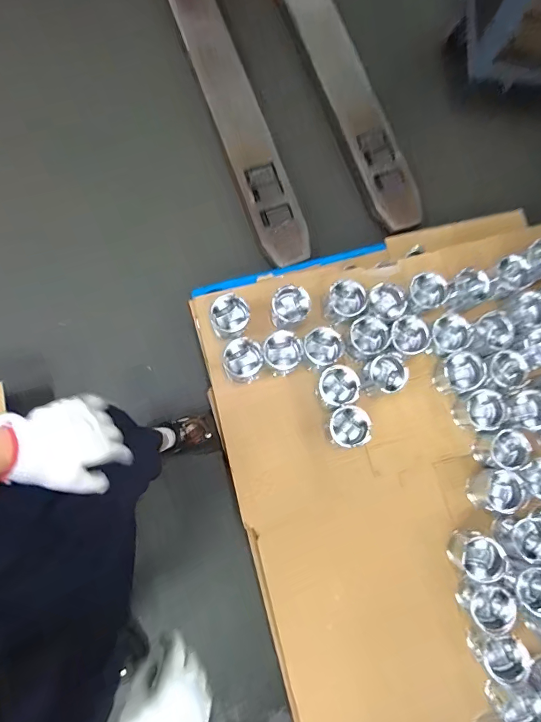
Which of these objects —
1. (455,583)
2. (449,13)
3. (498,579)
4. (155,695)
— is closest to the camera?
(155,695)

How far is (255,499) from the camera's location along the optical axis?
1059 millimetres

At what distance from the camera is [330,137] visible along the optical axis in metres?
1.804

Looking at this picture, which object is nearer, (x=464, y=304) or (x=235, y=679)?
(x=464, y=304)

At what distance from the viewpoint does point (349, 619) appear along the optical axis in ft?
3.285

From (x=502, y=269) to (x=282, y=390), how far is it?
0.638 meters

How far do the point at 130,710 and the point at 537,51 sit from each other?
5.803ft

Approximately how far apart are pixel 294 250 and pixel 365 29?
3.143 feet

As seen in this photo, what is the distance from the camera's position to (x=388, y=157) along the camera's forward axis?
1.409 m

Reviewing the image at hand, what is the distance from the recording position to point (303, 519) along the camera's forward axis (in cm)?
102.6

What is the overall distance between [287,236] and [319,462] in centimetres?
72.5

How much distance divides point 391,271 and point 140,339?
0.741 metres

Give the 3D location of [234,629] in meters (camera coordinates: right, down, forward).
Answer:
(-0.104, 0.777, 1.209)

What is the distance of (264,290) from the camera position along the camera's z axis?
111.1cm

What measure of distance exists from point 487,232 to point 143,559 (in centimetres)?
136.8

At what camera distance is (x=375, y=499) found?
1.005 metres

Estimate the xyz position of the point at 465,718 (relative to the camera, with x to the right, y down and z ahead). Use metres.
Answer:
(0.423, 0.773, 0.905)

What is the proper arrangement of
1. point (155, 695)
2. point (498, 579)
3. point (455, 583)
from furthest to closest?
point (455, 583) → point (498, 579) → point (155, 695)

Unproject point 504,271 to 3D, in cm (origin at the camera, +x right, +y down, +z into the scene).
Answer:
(59.2, -22.7, 105.9)

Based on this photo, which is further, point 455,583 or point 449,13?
point 449,13

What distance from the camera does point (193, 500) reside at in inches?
50.74

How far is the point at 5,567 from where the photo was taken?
1.245ft

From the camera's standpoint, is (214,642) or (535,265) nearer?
(535,265)
